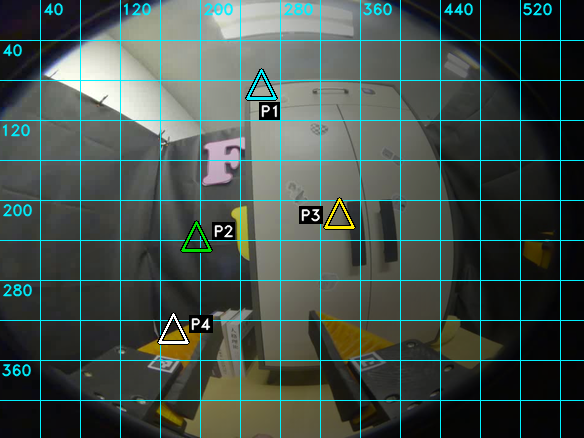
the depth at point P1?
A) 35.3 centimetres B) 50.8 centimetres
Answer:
B)
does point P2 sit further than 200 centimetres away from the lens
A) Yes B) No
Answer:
B)
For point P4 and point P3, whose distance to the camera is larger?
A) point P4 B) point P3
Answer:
A)
